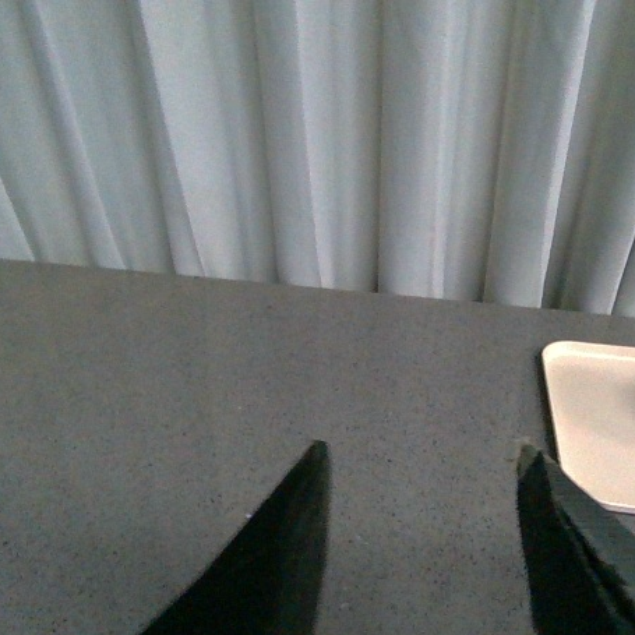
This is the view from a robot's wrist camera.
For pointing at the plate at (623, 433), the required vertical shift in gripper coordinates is down.
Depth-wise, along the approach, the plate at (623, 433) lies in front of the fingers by 301 mm.
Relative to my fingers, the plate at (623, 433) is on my right.
